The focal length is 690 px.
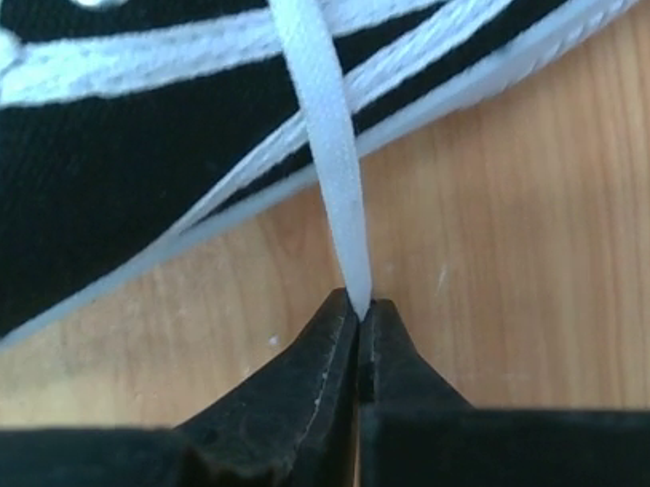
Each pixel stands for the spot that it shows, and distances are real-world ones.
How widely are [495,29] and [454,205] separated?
0.054 meters

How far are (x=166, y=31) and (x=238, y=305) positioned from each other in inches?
3.19

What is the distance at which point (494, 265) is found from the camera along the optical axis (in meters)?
0.151

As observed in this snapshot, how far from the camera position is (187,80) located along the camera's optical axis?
0.085 meters

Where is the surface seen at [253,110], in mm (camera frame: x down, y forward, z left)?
(-17, 91, 9)

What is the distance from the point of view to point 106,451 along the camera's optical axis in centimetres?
3.5

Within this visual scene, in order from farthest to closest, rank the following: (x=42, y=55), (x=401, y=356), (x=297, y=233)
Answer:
(x=297, y=233), (x=401, y=356), (x=42, y=55)

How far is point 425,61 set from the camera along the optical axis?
0.323ft

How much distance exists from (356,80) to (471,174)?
0.059 m

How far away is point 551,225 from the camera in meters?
0.149

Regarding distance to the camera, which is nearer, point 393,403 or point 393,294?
point 393,403

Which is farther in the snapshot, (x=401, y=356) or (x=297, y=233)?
(x=297, y=233)

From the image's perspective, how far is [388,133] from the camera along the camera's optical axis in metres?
0.110

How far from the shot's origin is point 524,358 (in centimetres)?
15.5

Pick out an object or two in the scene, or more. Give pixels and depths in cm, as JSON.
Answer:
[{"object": "shoe", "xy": [118, 149], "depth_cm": 8.4}]

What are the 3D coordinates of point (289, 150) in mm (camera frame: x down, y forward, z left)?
(-13, 99, 5)

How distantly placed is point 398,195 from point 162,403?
71 millimetres

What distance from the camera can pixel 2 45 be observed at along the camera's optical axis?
76 millimetres
